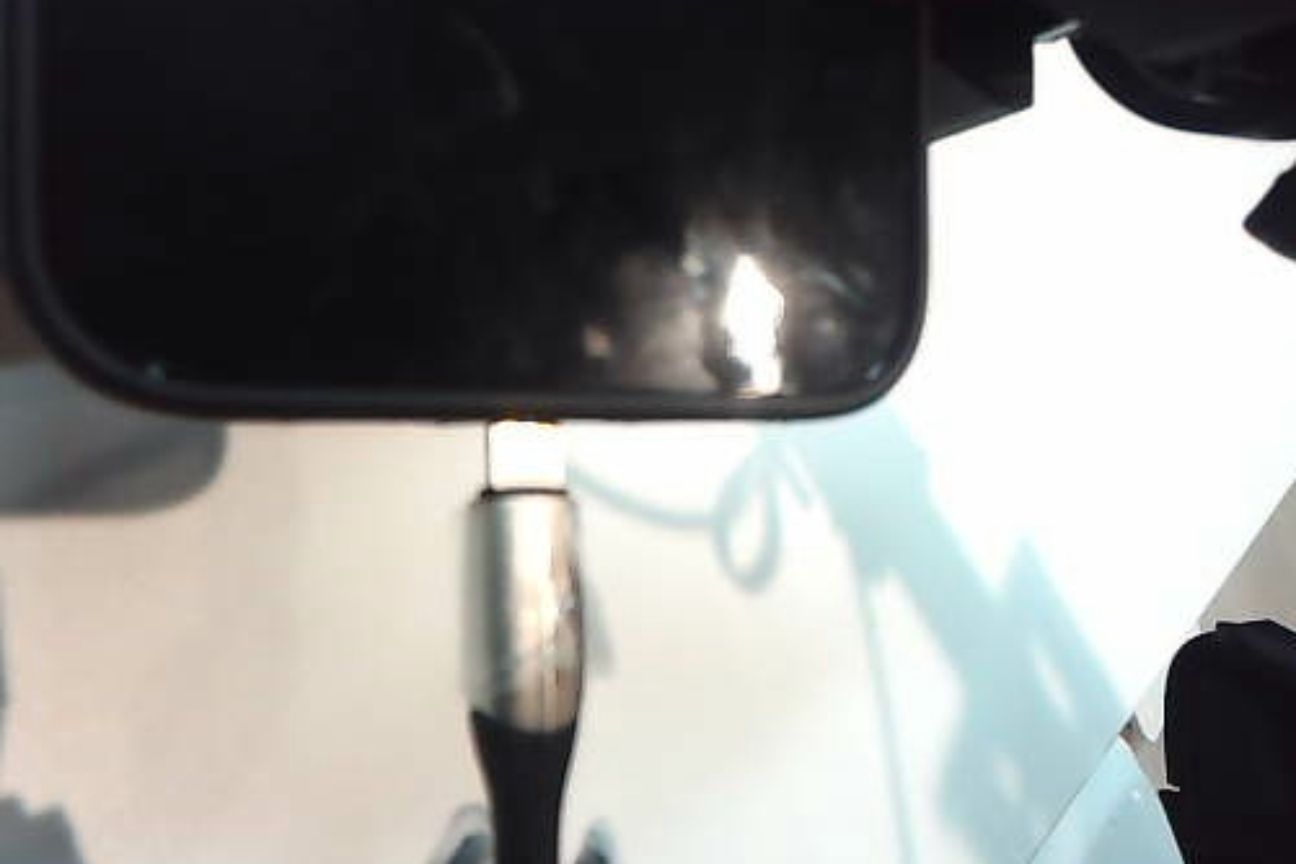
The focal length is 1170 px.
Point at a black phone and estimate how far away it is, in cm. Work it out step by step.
Pixel: (433, 97)
Endpoints: (6, 99), (922, 99)
Span in the image = 922 - 6 = 916 px
True span ≈ 7.8 cm
Depth = focal length × true span / span in the image = 1170 × 7.8 / 916 = 10.0 cm
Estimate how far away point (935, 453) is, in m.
0.337
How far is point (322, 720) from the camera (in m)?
0.174
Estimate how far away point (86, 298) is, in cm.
8.3
